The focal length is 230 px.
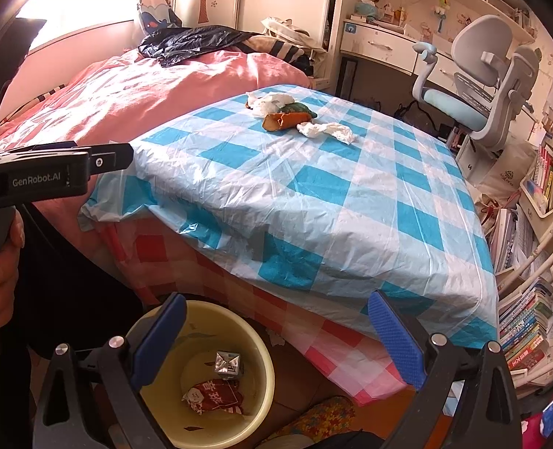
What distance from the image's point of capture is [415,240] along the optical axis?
17.2cm

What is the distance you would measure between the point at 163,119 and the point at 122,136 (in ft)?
0.266

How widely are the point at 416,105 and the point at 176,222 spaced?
1.704 meters

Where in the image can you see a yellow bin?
[262, 392]

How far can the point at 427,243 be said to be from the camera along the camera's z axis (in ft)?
0.564

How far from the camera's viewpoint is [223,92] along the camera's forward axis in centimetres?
43.2

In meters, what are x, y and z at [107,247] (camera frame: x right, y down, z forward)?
(-0.272, 0.034, 0.286)

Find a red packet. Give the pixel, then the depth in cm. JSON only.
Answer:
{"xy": [213, 396], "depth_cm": 35.8}

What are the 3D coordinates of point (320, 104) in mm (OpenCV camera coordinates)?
(98, -270, 451)

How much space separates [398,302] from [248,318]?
0.296 meters

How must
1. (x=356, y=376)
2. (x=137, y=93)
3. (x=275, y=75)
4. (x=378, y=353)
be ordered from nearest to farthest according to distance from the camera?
(x=378, y=353) → (x=356, y=376) → (x=137, y=93) → (x=275, y=75)

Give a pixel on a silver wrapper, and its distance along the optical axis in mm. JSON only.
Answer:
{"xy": [228, 363], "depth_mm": 333}

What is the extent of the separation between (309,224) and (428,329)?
0.162 m

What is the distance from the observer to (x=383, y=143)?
339 millimetres

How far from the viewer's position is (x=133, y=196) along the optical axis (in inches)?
10.12

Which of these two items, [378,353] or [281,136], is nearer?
[378,353]

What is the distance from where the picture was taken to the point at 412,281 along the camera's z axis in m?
0.153

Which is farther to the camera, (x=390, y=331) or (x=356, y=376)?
(x=356, y=376)

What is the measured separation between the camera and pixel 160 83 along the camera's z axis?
1.149ft

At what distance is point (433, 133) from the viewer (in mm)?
1225
